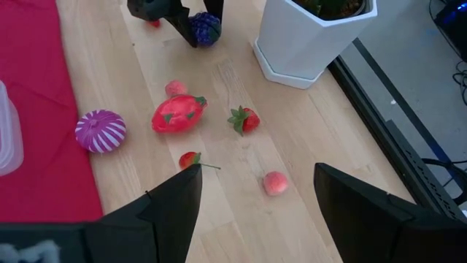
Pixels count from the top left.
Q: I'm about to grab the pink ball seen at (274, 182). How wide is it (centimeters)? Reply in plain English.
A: Edge to edge, the pink ball seen at (274, 182) spans 3.1cm.
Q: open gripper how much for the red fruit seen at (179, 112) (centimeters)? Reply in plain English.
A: To fit around the red fruit seen at (179, 112), the fingers should spread 5.9cm.
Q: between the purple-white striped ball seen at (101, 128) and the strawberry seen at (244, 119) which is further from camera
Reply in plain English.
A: Seen from the camera, of the purple-white striped ball seen at (101, 128) and the strawberry seen at (244, 119) the further one is the strawberry.
